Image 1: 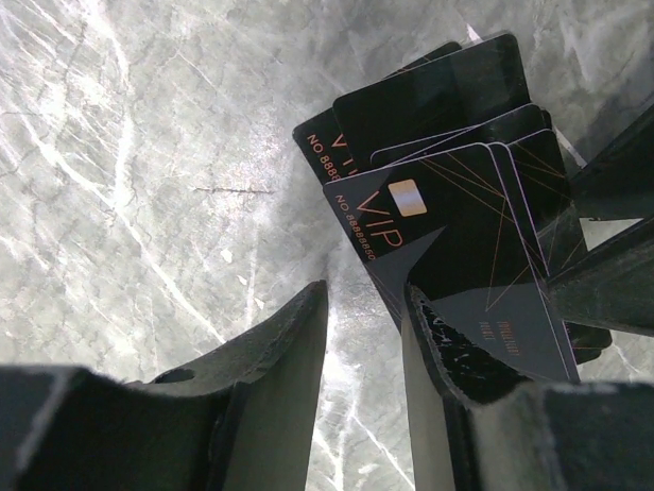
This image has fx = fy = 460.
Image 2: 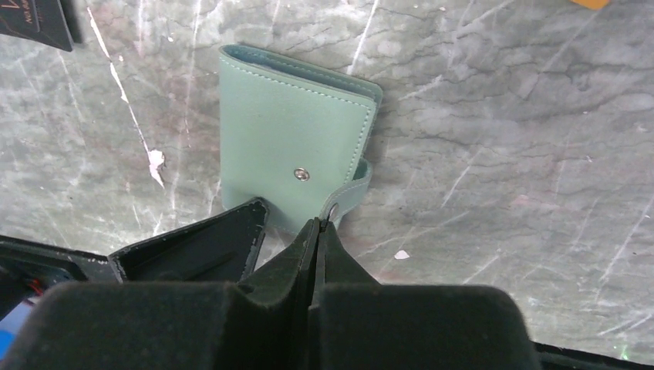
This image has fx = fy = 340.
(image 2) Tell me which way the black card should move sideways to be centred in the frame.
Right
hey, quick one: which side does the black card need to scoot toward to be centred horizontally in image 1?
Left
